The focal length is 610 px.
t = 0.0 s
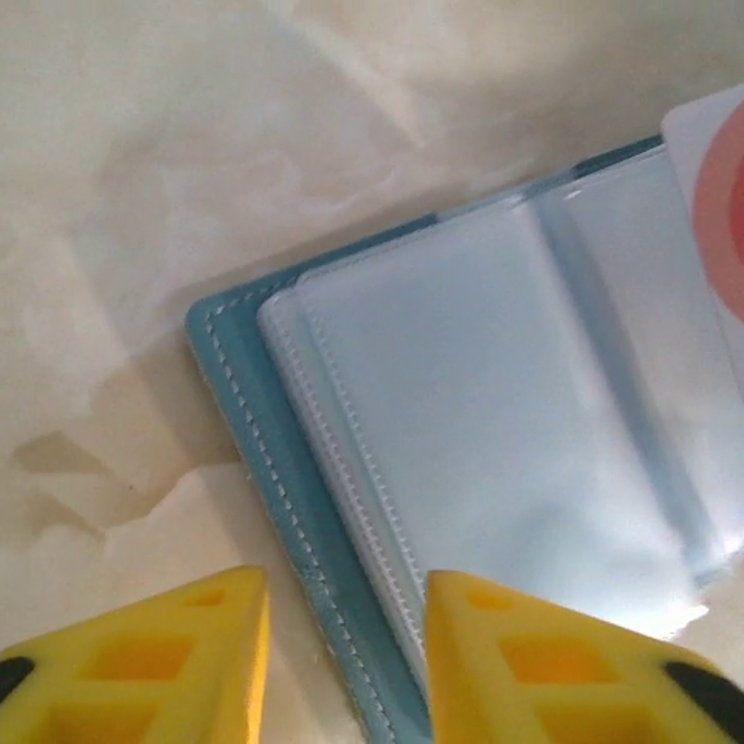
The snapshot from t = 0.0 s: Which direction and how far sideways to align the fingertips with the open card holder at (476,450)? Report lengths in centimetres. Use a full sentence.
The side-to-side move that centers the gripper on the open card holder at (476,450) is 2.6cm to the right.

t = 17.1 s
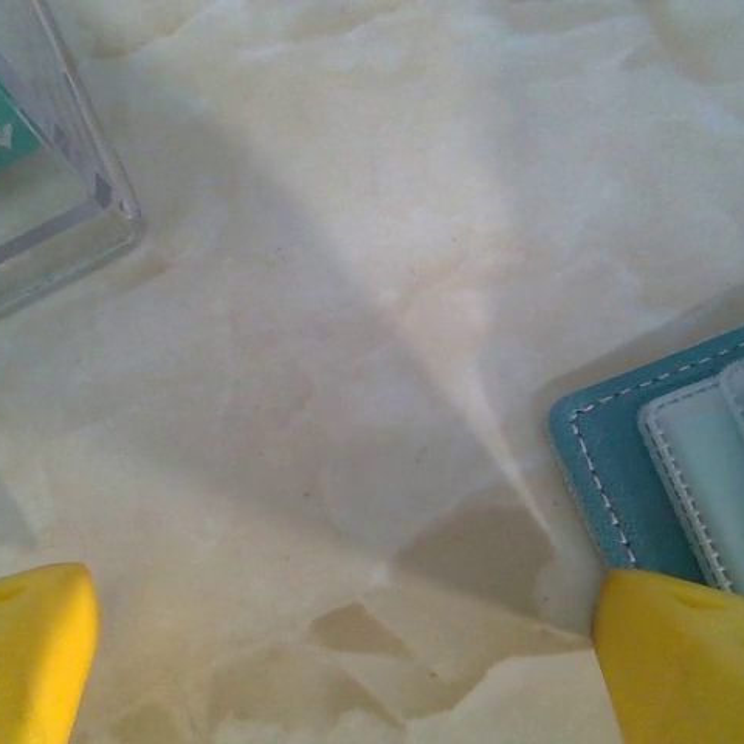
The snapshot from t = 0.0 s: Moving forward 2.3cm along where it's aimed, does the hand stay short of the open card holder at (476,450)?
yes

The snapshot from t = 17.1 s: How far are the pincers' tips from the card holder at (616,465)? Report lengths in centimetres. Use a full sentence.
The gap between the jaw tips and the card holder at (616,465) is about 4.5cm.

